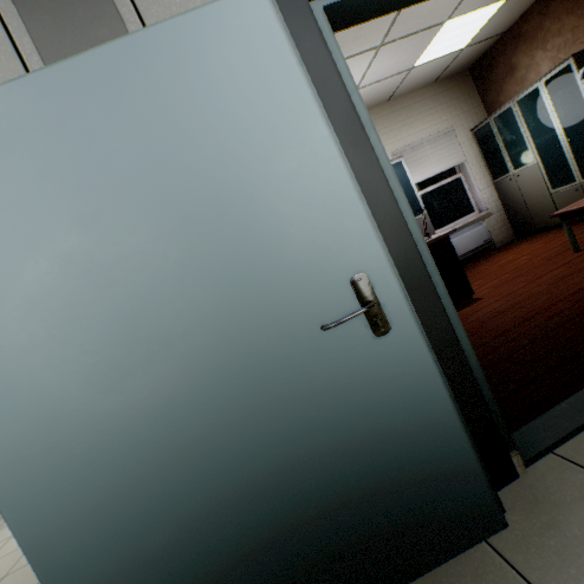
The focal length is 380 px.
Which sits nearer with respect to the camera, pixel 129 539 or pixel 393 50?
pixel 129 539

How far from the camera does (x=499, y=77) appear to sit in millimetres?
6483

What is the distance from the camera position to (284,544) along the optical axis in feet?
4.11

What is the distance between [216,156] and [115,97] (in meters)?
0.35

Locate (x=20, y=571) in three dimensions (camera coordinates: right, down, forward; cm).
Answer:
(-210, 218, 305)

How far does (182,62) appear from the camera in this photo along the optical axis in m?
1.22

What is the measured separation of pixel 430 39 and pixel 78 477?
6.19m

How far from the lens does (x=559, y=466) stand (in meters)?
1.47

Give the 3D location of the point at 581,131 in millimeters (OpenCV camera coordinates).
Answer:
(3993, -2204, 5014)

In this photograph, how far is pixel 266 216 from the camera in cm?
124

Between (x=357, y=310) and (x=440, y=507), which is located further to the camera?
(x=440, y=507)

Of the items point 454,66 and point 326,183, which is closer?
point 326,183

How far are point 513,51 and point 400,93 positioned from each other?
1.86m

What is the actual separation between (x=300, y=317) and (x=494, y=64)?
748cm

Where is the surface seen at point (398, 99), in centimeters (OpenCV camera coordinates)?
(197, -349, 685)

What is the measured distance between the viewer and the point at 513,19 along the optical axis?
5703mm

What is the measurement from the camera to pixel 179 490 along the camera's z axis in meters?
1.23

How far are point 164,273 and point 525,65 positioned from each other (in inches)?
286

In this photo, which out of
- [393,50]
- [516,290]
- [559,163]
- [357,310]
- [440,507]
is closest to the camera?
[357,310]

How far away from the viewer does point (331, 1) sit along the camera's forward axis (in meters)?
1.49

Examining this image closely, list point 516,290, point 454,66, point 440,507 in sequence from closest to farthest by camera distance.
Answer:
1. point 440,507
2. point 516,290
3. point 454,66

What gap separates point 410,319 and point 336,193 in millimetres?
494

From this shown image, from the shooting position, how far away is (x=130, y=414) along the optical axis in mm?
1221
